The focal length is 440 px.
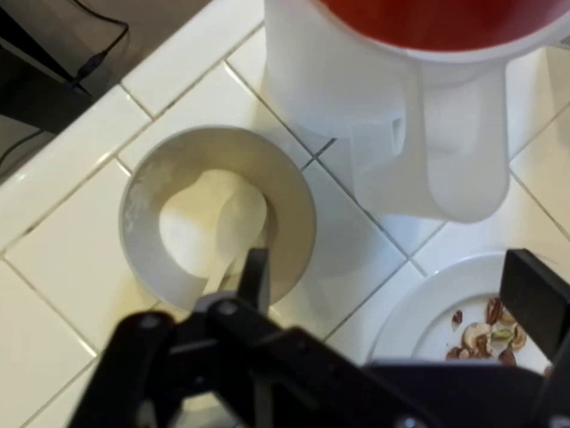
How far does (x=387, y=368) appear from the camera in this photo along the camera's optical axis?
3.68 inches

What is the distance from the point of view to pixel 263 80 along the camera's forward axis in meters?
0.34

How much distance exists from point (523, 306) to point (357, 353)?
8.72 inches

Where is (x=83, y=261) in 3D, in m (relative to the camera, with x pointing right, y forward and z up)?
(-0.151, 0.337, -0.036)

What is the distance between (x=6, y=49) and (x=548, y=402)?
75.5 cm

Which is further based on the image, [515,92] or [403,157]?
[515,92]

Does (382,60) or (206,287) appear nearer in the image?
(382,60)

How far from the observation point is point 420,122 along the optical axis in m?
0.14

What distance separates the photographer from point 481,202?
0.471 ft

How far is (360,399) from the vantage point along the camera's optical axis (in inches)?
2.94

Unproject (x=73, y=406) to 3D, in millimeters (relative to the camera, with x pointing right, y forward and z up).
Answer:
(-159, 338, -146)

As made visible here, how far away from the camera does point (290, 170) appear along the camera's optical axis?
0.942ft

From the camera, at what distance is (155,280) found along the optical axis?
0.29 meters

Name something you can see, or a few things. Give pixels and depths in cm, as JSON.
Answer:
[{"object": "beige bowl", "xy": [146, 244], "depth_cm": 29.5}]

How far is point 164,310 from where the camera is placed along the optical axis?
1.105 ft

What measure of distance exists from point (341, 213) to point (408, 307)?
0.291ft

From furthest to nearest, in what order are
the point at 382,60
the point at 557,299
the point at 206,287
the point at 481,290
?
the point at 481,290 → the point at 206,287 → the point at 382,60 → the point at 557,299

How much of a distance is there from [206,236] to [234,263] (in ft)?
0.10
